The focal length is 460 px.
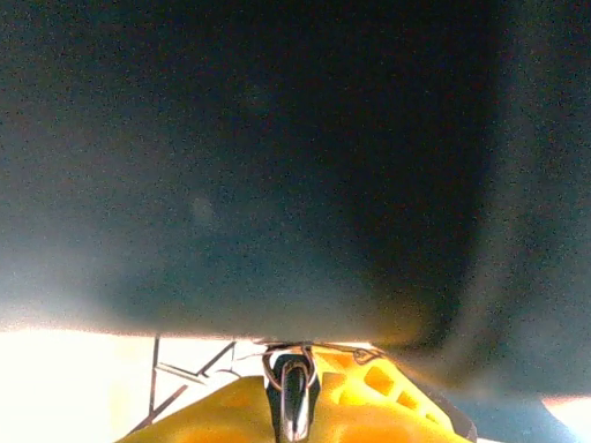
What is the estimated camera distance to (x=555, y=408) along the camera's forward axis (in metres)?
0.658

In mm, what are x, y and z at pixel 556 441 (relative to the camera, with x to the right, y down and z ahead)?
(378, 318, 654)

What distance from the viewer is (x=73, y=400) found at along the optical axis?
0.399 feet

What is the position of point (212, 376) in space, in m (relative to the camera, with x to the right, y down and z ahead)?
(-0.043, 0.081, 0.234)

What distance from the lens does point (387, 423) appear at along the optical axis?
7.1cm

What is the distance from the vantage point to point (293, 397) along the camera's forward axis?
0.079 meters

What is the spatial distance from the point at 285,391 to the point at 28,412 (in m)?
0.070

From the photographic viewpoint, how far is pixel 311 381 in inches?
3.15

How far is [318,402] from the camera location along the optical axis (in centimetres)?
7.7

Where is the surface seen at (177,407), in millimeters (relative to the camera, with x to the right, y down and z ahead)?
(-51, 80, 193)

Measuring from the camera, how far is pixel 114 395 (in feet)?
0.469

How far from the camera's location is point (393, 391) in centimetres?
15.5

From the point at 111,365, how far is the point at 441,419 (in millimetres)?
112

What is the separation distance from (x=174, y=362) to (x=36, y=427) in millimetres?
79

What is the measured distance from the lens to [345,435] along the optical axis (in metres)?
0.070
